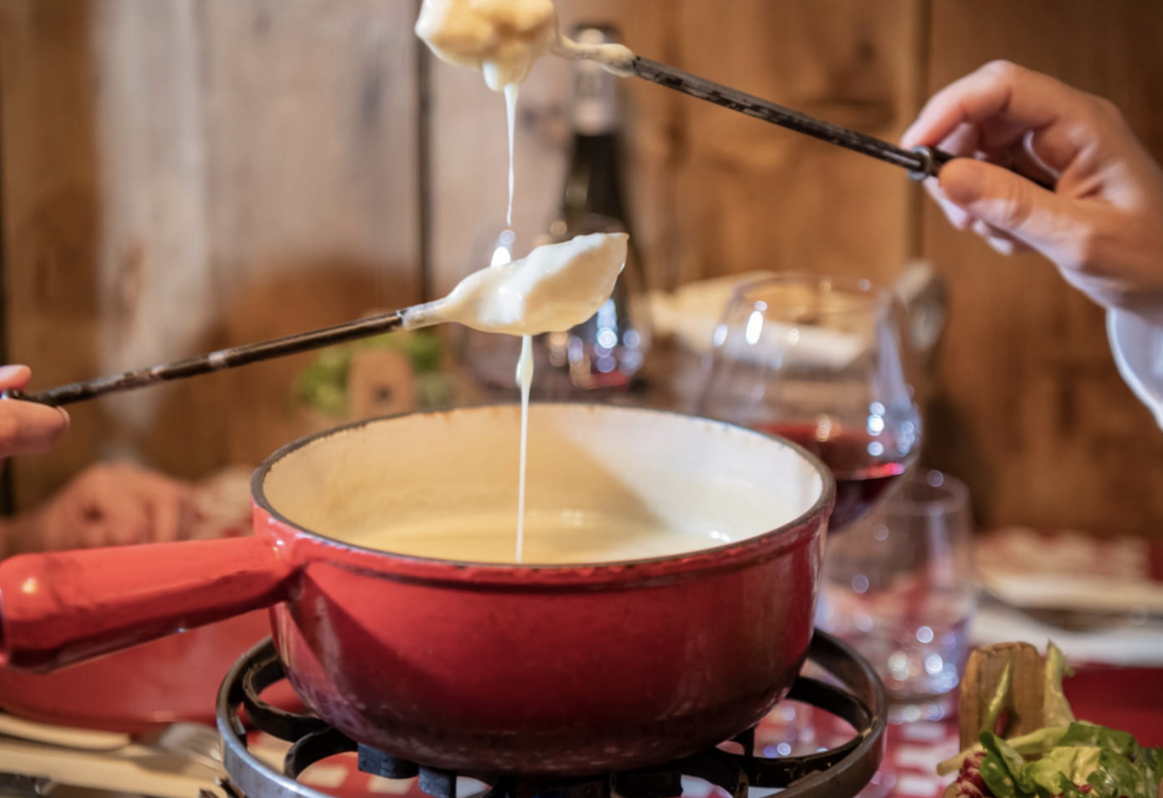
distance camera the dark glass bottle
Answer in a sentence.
It's about 1252mm away.
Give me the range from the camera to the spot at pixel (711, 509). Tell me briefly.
Roughly 747mm.
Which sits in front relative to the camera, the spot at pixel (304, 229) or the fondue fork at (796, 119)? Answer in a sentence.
The fondue fork at (796, 119) is closer.
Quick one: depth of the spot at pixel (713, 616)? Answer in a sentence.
Its depth is about 611mm.
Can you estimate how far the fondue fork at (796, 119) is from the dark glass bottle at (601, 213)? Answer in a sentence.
The distance is about 529mm.
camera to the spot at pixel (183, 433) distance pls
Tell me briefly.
1393mm, roughly.
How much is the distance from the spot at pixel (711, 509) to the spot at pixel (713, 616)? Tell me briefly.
139mm or so.
